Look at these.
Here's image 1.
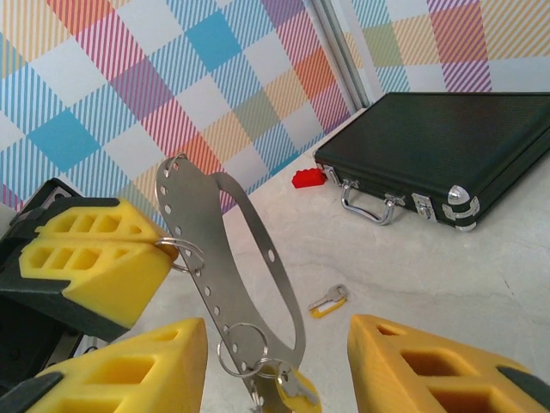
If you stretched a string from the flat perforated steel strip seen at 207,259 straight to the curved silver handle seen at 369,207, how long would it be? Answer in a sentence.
I get 0.407 m.
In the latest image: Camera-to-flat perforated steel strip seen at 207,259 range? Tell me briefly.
Maybe 0.152 m.
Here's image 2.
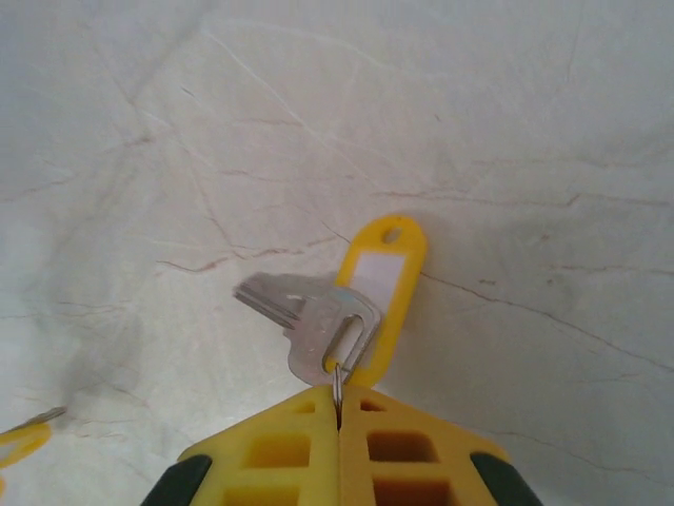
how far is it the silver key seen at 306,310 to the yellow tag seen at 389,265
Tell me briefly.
Roughly 0.025 m in a straight line.
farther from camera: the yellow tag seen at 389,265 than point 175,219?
No.
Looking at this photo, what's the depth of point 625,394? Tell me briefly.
Approximately 0.094 m.
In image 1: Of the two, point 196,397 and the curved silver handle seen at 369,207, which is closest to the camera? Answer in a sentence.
That's point 196,397.
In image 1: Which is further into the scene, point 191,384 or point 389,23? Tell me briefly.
Farther: point 389,23
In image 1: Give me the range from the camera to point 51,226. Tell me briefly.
0.154 m.
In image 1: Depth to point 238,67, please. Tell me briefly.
Roughly 0.720 m from the viewpoint.
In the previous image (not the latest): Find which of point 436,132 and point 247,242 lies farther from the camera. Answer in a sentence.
The more distant is point 247,242.
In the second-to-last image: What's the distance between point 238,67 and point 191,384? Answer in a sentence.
I get 0.728 m.
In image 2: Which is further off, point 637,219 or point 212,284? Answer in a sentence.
Point 212,284 is further away.
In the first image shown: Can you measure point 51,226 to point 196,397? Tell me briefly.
Roughly 0.115 m in a straight line.
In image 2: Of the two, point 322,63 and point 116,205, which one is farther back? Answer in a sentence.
Point 116,205 lies farther out.
